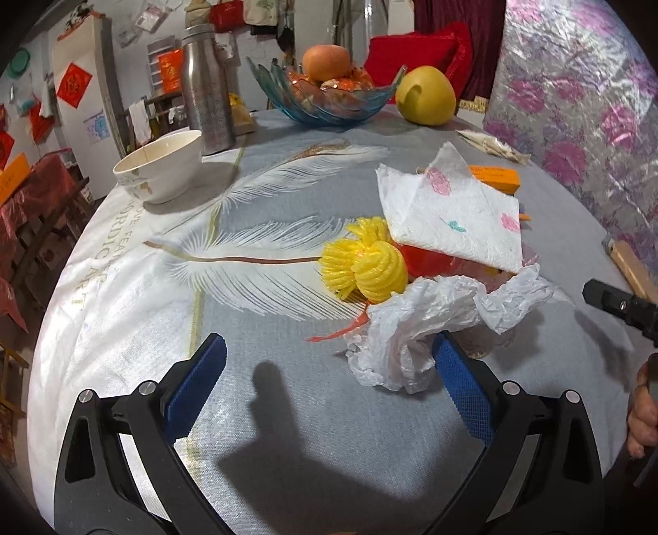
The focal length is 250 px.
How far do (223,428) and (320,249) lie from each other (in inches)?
5.42

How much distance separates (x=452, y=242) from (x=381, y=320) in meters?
0.066

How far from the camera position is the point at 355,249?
0.452 ft

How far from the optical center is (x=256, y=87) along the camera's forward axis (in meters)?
1.801

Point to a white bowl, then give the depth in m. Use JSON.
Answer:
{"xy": [161, 164], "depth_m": 0.193}

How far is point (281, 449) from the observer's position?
9.7cm

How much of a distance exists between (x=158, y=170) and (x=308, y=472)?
269mm

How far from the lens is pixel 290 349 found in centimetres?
13.5

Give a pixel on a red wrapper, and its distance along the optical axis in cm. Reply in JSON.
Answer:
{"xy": [427, 257], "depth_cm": 13.6}

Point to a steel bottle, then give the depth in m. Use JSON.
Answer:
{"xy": [205, 86], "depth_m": 0.263}

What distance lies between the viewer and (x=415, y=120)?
431mm

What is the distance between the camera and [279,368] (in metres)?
0.127

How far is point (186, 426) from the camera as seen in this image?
64 millimetres

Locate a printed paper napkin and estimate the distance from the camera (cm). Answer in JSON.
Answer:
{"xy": [452, 214], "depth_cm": 14.7}

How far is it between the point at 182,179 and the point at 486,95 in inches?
30.51

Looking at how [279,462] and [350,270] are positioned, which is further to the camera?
[350,270]

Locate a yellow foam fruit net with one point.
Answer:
(364, 263)

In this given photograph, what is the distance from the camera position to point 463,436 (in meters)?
0.097

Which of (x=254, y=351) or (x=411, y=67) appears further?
(x=411, y=67)

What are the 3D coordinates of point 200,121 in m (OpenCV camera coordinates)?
(-0.190, -0.208, 0.295)

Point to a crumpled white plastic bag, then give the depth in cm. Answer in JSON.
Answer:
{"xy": [415, 324], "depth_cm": 10.2}

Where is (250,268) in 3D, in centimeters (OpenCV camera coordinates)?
(-5.7, 0.4, 17.5)

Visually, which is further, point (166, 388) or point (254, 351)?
point (254, 351)
